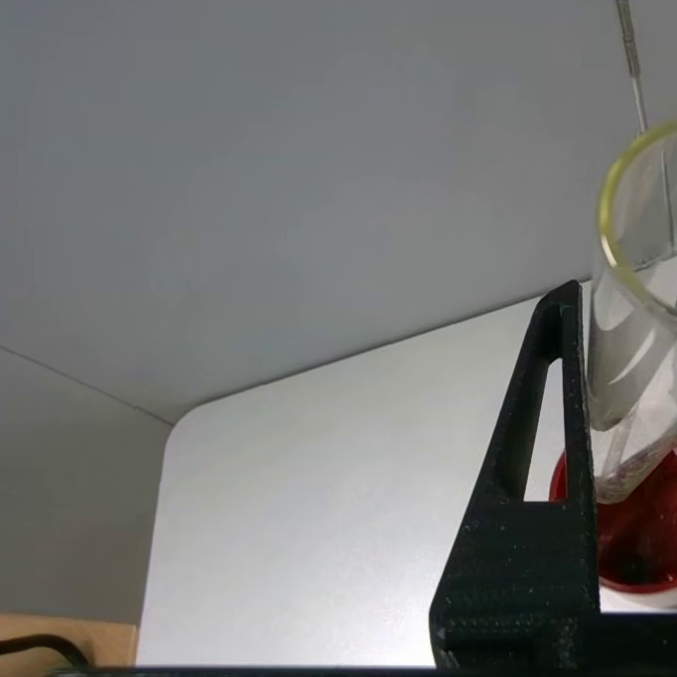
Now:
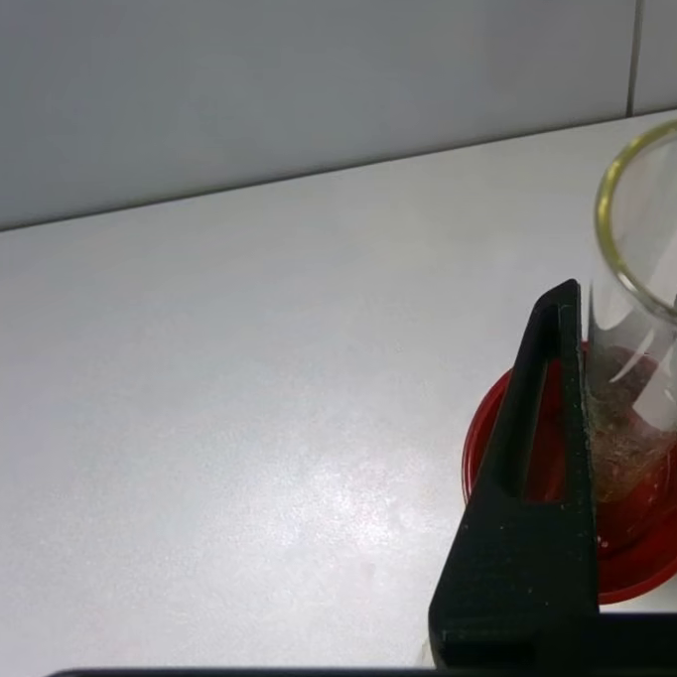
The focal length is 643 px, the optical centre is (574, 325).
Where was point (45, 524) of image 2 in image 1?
[262, 594]
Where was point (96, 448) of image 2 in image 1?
[296, 535]
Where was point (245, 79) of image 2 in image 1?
[395, 261]
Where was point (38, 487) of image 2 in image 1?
[257, 567]
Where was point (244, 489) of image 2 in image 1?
[399, 559]
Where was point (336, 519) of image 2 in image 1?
hidden
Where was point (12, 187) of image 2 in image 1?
[247, 353]
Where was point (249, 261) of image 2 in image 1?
[398, 389]
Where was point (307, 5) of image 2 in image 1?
[433, 210]
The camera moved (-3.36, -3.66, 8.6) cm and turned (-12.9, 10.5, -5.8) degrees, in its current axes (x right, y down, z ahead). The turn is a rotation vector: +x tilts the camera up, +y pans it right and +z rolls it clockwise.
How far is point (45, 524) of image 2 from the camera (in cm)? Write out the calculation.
In image 1: (262, 594)
Lens distortion: too large to triangulate
Depth by eye ≈ 29.2 cm
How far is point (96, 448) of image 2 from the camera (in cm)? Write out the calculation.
In image 1: (296, 535)
Lens distortion: small
Corrected for the turn = (296, 535) rotated by (12.9, -10.5, 5.8) degrees = (144, 360)
Shift in y = 360 - 448 = -88 px
Pixels from centre = 360 - 325 = 35 px
Depth = (focal length * move down - pixels from centre * move ahead) / shift = (643 * (-3.66) - 35 * 8.6) / (-88) = (-2353.38 - 301) / (-88) = -2654.38 / (-88) = 30.2 cm
